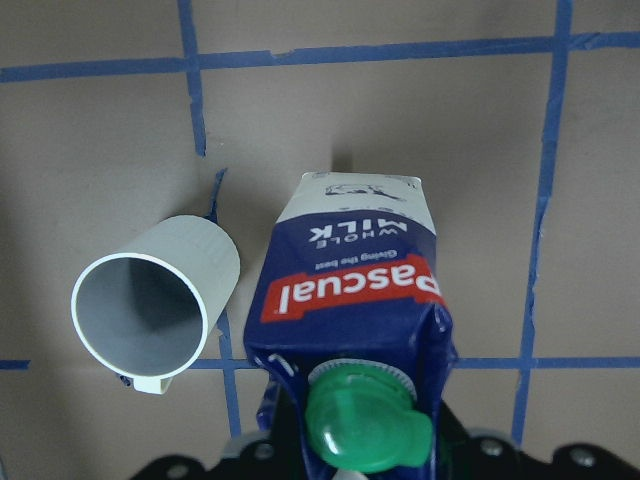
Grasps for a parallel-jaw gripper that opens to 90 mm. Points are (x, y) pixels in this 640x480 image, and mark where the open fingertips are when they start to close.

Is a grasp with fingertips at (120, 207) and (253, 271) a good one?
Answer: No

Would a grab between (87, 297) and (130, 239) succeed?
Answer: No

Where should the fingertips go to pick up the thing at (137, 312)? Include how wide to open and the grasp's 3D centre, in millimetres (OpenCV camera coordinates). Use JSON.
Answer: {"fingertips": [[105, 240], [232, 308]], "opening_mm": 90, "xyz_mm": [-99, 24, 294]}

